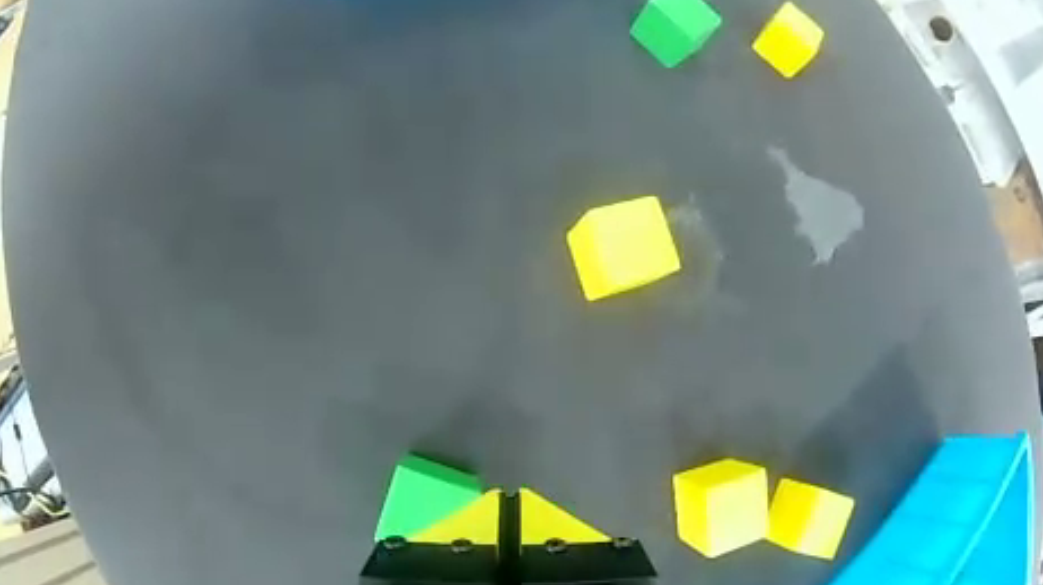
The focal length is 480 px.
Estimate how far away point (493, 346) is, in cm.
18.4
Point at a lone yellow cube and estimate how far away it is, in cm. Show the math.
Pixel: (624, 245)
Edge pixels: (607, 203), (635, 287)
Size in pixels = √((635 − 607)² + (287 − 203)²) = 89 px
Actual size ≈ 3.2 cm
Depth = focal length × actual size ÷ size in pixels = 480 × 3.2 ÷ 89 = 17.3 cm
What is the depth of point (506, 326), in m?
0.186
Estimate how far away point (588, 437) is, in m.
0.185
